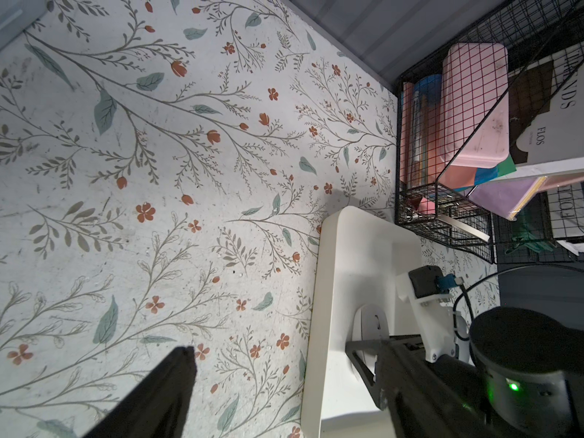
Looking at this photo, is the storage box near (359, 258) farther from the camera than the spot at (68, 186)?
yes
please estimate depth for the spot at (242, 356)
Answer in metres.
approx. 0.259 m
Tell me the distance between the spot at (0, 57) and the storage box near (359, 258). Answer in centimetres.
approx. 41.5 cm
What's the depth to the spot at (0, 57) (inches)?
approx. 7.3 in
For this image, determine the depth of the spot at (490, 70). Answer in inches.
approx. 15.5 in
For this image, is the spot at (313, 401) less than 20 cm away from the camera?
no
